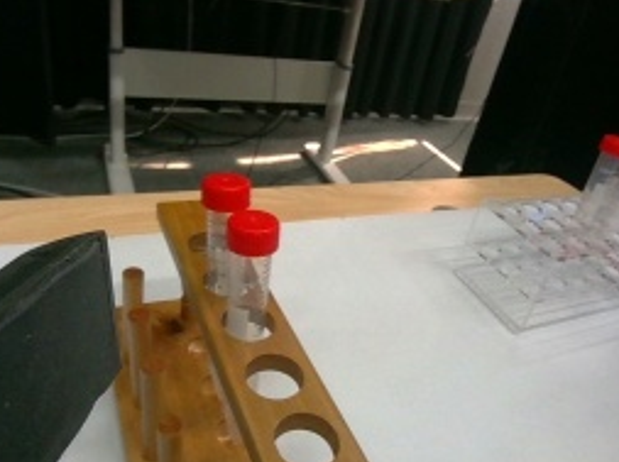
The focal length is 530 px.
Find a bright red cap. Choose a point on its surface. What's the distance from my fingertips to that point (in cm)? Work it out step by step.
Where the fingertips would meet: at (370, 268), depth ≈ 11.4 cm
Bright red cap: at (250, 223), depth ≈ 20.5 cm
Forward = object depth - fingertip depth = 20.5 - 11.4 = 9.1 cm
Right of the fingertips ≈ -3.8 cm
Down from the fingertips ≈ -1.1 cm
Straight-line distance = sqrt(forward^2 + right^2 + down^2) = sqrt(9.1^2 + (-3.8)^2 + (-1.1)^2) = 9.9 cm
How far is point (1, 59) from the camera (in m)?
1.484
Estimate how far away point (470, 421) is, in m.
0.315
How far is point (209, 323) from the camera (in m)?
0.220
